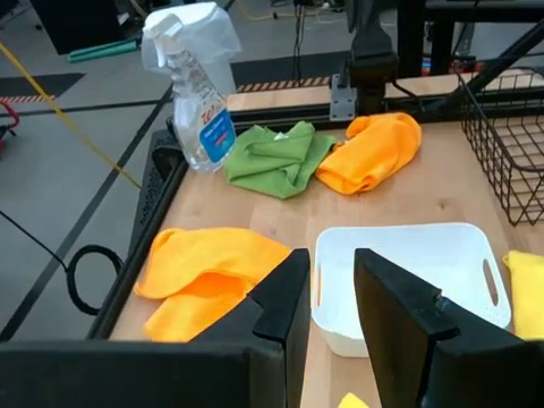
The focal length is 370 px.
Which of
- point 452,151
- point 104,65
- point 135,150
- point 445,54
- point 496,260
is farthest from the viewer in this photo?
point 104,65

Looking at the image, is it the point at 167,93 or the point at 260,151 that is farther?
the point at 167,93

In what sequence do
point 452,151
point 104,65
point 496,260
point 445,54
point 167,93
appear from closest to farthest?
point 496,260 < point 452,151 < point 445,54 < point 167,93 < point 104,65

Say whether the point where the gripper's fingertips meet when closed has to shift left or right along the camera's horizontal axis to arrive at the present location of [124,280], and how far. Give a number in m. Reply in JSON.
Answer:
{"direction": "left", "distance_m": 0.239}

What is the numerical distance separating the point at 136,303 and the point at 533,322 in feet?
1.696

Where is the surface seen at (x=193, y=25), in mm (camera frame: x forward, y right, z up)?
(2310, -481, 1103)

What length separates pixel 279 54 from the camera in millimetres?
3391

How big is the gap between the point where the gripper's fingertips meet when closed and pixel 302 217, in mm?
498

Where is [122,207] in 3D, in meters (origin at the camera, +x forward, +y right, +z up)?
(2.230, -0.872, -0.024)

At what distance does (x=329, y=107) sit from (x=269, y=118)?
0.134 meters

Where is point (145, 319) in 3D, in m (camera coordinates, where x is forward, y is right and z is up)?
(0.529, -0.177, -0.162)

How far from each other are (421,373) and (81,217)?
8.120 ft

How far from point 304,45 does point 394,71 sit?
3.082 m

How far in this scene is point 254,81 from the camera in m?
3.089

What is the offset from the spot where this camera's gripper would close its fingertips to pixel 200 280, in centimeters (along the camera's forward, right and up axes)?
(39.8, -11.5, -8.4)

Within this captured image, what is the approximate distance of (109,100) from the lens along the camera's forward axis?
3412 millimetres

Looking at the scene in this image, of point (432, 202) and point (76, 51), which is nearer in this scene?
point (432, 202)

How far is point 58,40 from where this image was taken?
446.2cm

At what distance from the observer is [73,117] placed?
10.822ft

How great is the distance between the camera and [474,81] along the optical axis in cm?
64.0

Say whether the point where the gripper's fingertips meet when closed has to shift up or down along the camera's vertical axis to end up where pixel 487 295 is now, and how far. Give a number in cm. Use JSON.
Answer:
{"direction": "down", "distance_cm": 8.2}

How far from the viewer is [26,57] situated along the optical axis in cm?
480.8

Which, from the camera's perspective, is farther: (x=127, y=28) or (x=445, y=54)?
(x=127, y=28)

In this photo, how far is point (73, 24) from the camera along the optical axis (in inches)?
172.25

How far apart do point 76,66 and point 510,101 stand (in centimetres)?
461.4

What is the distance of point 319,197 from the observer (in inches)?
24.71

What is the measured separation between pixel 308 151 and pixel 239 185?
14.5 centimetres
